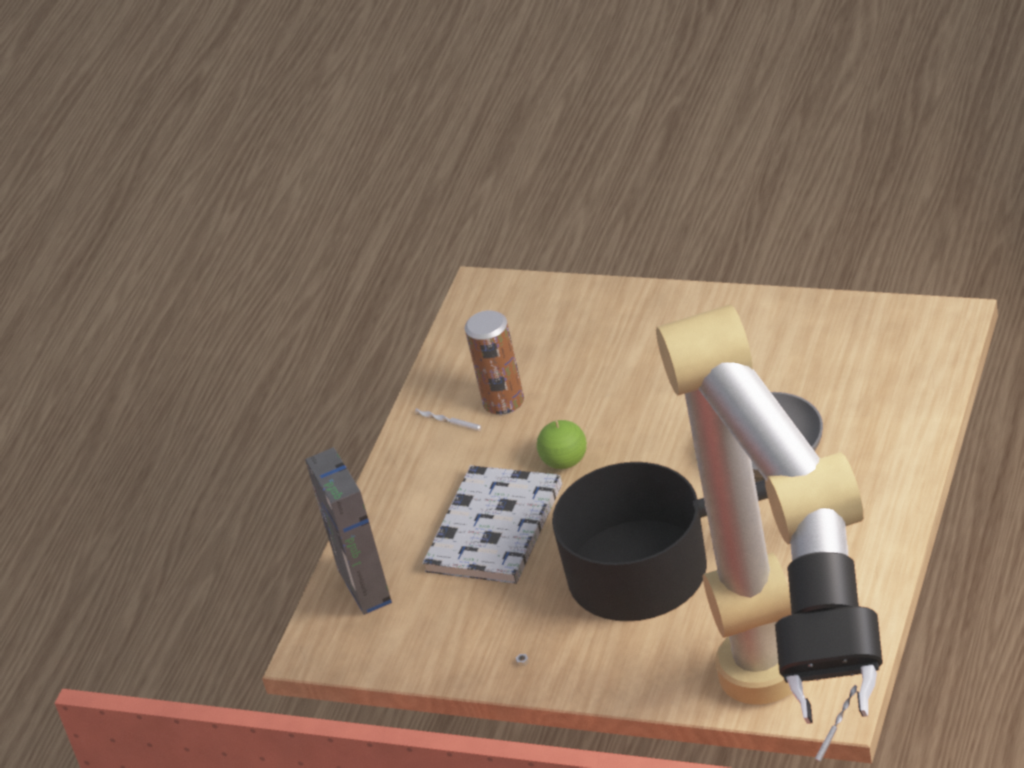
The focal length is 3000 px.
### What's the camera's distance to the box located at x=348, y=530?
3.44m

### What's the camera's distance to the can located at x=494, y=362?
3.68m

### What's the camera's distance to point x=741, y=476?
3.12m

